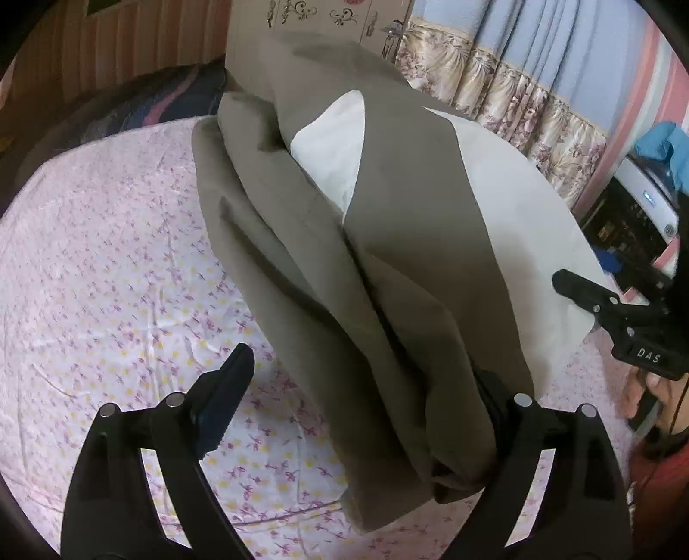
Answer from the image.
- Find a large olive-grey garment. Give the pixel, then the depth in cm.
- (344, 259), 9.6 centimetres
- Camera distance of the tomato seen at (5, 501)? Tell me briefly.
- I can't tell, because I don't see any tomato.
